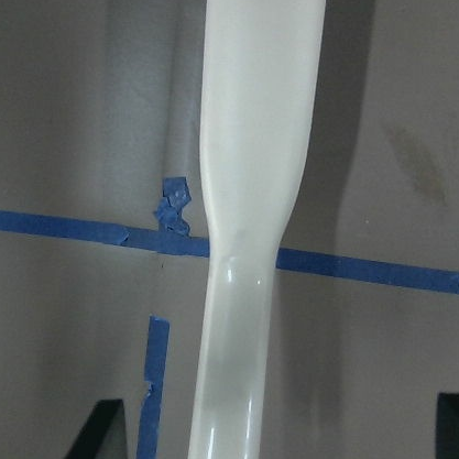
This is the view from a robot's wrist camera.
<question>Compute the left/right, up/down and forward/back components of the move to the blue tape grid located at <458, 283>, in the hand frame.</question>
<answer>right by 8.4 cm / up by 2.4 cm / forward by 6.7 cm</answer>
